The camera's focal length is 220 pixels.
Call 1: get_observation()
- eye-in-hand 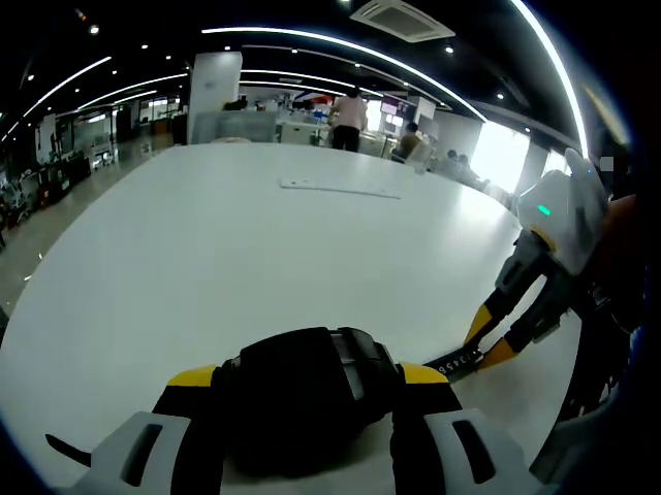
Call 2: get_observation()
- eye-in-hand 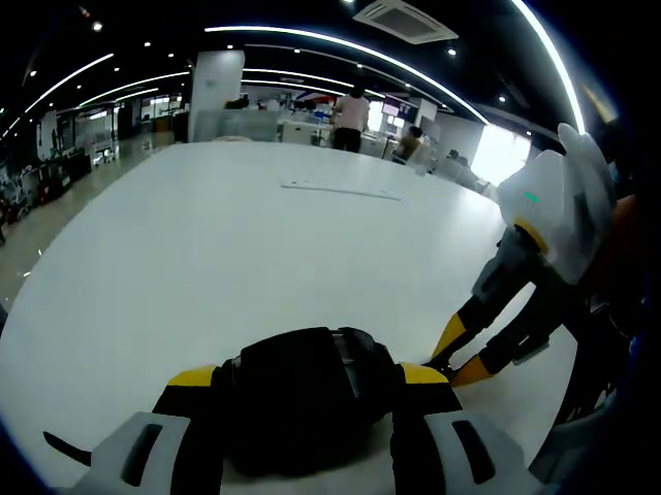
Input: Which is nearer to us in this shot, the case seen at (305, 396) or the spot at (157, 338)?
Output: case seen at (305, 396)
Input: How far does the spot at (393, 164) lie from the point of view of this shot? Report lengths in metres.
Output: 1.023
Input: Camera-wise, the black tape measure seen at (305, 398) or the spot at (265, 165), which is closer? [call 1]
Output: black tape measure seen at (305, 398)
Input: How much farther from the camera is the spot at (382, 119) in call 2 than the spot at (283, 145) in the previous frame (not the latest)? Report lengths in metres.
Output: 2.276
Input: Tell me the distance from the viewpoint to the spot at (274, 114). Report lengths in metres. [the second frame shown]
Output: 0.933
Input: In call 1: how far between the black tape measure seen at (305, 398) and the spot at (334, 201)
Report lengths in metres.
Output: 0.385
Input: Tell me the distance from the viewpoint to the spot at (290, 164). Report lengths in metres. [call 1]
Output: 0.585
